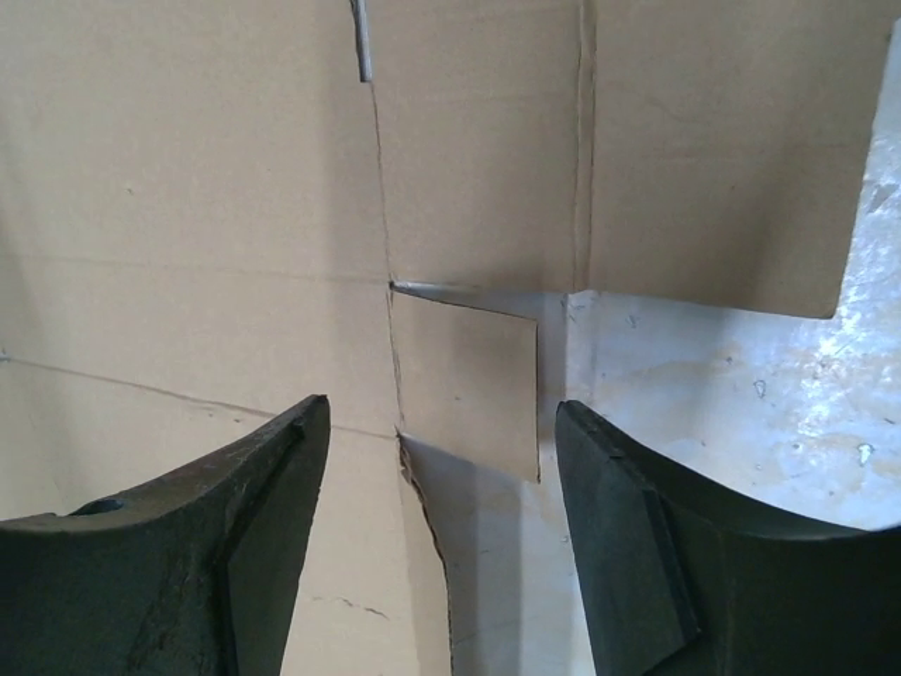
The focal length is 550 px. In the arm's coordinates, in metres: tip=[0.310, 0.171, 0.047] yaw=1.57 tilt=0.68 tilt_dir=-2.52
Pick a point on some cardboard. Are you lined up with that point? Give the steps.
Cardboard: pixel (468, 372)
Going straight down, the gripper lands at: (485, 371)
Error right in the picture ~ -0.006 m
Error up in the picture ~ -0.001 m
Picture right, in the arm's axes = (cos(yaw), sin(yaw)) = (cos(1.57), sin(1.57)) = (0.001, 1.000)
Picture up, in the arm's axes = (-sin(yaw), cos(yaw)) = (-1.000, 0.001)
Move = error right * picture right + error up * picture up = -0.006 * (0.001, 1.000) + (-0.001) * (-1.000, 0.001) = (0.001, -0.006) m
New position = tip + move = (0.310, 0.171) + (0.001, -0.006) = (0.311, 0.165) m
Distance to move = sqrt(0.001**2 + (-0.006)**2) = 0.006 m
Lined up (within 0.02 m)? 0.006 < 0.02, so yes
